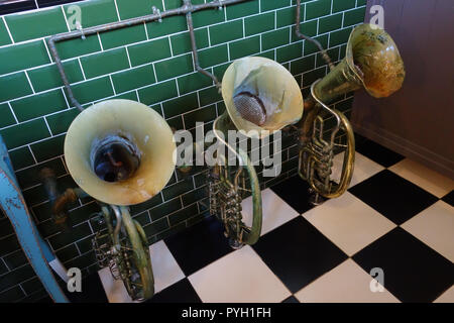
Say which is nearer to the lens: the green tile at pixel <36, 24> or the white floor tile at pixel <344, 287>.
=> green tile
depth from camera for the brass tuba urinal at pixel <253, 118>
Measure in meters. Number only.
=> 1.71
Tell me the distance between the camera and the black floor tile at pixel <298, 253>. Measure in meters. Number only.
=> 1.92
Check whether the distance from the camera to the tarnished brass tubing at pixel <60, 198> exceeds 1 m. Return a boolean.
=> True
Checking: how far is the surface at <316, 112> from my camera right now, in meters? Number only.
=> 1.95
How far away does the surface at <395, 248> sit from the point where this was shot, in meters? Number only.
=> 1.90
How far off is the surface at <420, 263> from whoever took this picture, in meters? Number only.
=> 1.84
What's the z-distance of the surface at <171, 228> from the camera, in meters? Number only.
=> 2.06
